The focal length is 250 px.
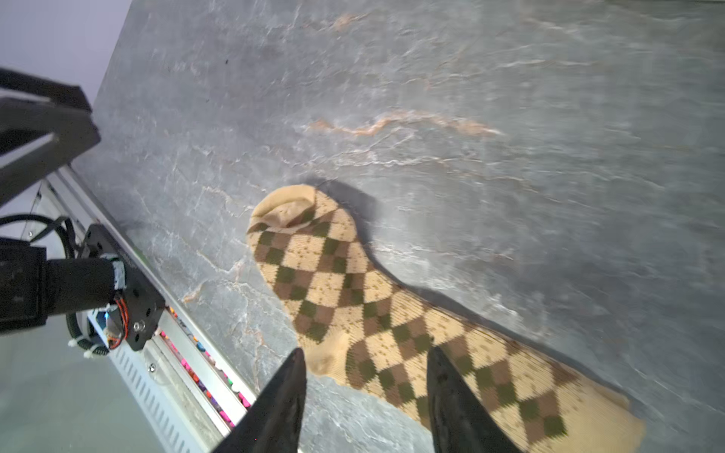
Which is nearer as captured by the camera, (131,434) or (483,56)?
(483,56)

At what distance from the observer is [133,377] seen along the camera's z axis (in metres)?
0.315

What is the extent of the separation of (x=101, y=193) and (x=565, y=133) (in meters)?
0.575

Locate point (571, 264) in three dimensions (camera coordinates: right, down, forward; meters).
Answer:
(0.135, 0.027, 0.166)

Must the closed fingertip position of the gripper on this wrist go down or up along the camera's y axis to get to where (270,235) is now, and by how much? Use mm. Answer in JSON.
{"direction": "up", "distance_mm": 40}

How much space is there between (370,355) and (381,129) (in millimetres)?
172

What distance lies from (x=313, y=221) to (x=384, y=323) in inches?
3.65

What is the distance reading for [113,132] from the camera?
1.267 ft

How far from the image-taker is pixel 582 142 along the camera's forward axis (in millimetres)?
169

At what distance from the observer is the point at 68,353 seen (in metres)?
0.368

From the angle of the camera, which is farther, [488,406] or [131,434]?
[131,434]

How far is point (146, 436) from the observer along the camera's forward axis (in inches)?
11.72

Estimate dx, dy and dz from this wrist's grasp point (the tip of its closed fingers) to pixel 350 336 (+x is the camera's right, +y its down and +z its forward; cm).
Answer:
(-1.1, 3.4, 10.3)

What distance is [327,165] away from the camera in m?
0.240

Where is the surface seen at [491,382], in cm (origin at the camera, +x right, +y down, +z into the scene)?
(8.5, 10.1, 16.9)

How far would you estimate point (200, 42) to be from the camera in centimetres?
32.7

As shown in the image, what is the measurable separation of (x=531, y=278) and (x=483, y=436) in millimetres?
143

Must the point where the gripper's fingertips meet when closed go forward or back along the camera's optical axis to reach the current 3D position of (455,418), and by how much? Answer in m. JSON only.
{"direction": "back", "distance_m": 0.025}

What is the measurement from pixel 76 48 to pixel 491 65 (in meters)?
0.612

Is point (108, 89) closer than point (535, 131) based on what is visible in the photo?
No

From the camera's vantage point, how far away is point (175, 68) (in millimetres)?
341

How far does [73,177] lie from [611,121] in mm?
685

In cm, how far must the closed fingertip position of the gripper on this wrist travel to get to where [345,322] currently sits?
10.6

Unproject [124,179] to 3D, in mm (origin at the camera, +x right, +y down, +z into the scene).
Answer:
(-345, -54, 364)

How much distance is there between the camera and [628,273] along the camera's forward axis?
0.508 feet

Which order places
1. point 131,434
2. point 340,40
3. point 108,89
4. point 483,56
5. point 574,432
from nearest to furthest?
point 574,432 → point 483,56 → point 340,40 → point 131,434 → point 108,89

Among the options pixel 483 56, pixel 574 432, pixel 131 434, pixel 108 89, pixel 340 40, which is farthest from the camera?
pixel 108 89
